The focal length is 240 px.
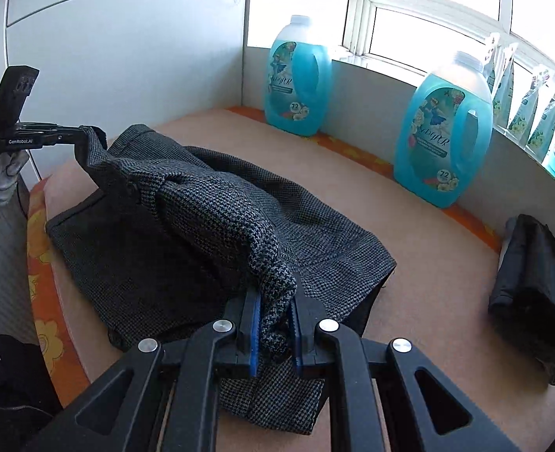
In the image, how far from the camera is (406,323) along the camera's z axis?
19.9cm

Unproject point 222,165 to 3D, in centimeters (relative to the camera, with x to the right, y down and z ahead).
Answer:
(-7.2, -7.9, 30.4)

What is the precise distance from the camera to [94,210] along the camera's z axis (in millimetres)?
235

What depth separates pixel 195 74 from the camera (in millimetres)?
515

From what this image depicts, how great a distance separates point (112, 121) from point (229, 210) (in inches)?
21.09

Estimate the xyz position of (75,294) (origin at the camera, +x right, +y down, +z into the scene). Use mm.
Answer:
(-201, 71, 170)

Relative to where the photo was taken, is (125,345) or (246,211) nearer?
(246,211)

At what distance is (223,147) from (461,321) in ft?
1.467

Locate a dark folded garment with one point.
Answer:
(539, 284)

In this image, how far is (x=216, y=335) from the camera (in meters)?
0.071

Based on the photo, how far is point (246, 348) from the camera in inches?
2.69

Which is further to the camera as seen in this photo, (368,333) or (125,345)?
(368,333)

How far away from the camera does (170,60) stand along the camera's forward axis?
0.440 m

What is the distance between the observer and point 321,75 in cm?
41.8

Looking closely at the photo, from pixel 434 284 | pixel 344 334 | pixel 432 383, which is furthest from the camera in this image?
pixel 434 284

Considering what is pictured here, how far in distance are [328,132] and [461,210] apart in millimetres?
336

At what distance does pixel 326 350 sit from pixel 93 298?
203 mm

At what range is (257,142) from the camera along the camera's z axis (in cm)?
43.5
